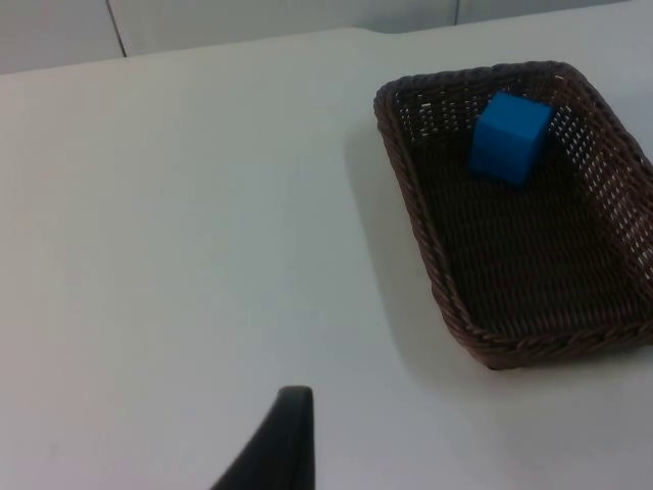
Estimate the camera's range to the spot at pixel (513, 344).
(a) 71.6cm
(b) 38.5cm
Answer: b
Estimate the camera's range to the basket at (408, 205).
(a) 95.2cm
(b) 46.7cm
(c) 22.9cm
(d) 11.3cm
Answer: b
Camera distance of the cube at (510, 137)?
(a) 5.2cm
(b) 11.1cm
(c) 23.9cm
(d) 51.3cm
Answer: d
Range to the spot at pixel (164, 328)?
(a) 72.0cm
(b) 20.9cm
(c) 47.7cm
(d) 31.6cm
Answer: c
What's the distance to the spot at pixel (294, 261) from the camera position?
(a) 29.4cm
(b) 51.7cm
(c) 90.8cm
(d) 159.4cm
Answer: b
